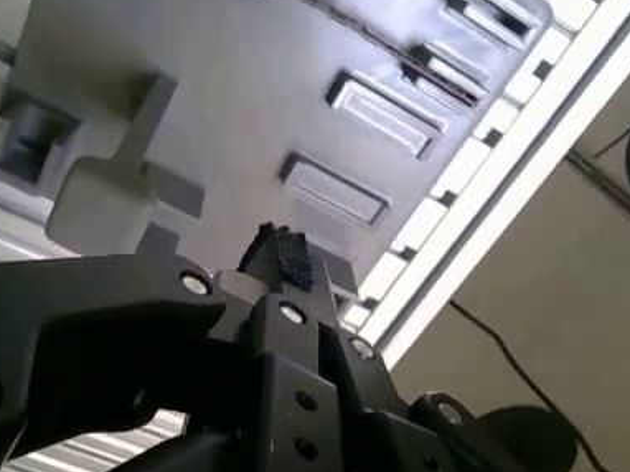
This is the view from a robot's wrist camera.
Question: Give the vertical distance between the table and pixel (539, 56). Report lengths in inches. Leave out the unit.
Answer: 0.0

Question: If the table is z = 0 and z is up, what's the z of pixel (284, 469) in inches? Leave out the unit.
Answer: 11.0

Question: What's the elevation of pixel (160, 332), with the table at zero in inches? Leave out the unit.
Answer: 9.8

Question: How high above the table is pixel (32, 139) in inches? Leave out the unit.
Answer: 0.7

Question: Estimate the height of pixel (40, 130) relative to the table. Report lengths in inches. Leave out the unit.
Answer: 0.7

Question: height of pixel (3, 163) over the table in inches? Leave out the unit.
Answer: 1.5

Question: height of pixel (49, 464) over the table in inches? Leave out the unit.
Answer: 0.0

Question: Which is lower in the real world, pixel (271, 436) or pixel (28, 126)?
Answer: pixel (28, 126)

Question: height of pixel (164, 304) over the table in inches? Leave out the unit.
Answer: 9.8

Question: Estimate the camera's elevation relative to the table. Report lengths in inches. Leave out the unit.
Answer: 13.1

